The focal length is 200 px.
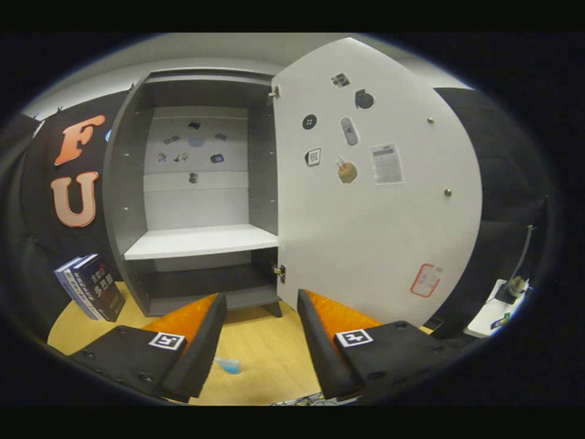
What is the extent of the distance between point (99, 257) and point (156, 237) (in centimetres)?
23.7

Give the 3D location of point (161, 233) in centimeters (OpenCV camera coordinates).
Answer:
(-40.8, 4.7, 53.1)

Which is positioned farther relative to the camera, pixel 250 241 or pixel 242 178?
pixel 242 178

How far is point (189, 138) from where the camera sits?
59.2 cm

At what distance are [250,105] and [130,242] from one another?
675 millimetres

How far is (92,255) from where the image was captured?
37.2cm

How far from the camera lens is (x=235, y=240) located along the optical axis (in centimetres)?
50.5

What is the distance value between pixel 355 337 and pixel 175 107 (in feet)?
2.781

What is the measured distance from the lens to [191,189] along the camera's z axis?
24.44 inches

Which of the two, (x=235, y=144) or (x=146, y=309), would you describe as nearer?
(x=146, y=309)

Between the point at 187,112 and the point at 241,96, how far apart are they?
0.214 metres

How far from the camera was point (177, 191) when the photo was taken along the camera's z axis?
59.4 centimetres

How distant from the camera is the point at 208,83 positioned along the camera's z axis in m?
0.420

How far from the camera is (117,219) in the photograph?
0.309m

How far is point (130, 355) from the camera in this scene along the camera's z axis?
0.040m

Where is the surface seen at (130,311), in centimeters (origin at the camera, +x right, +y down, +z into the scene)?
(-53.5, 35.8, 43.6)

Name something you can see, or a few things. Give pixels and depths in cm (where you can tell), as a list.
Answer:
- wooden table (262, 360)
- white shelf (200, 241): 47.2 cm
- cabinet door (373, 225)

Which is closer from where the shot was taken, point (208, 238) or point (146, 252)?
point (146, 252)
